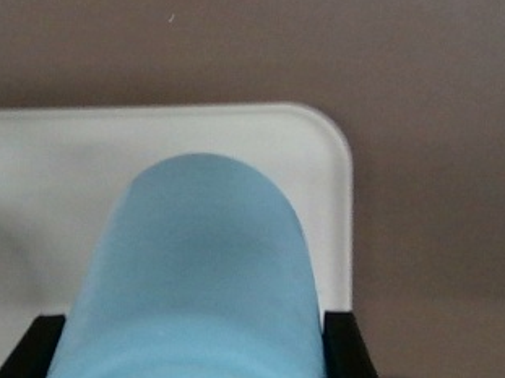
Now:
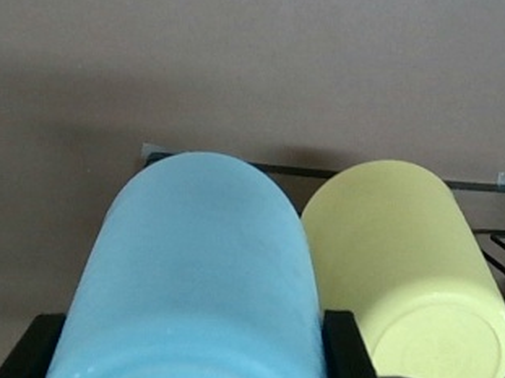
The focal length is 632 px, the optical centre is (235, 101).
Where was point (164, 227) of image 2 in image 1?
moved
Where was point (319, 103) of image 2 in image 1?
out of view
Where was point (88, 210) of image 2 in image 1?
out of view
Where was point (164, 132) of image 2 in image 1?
out of view
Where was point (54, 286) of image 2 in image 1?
out of view
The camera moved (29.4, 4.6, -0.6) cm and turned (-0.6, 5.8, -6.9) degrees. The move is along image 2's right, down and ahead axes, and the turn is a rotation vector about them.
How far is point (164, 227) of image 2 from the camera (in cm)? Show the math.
Match in image 1: it moved, so can't triangulate
Estimated depth ≈ 15.4 cm
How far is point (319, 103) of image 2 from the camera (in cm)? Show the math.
Match in image 1: out of view, so can't triangulate
Estimated depth ≈ 36.2 cm
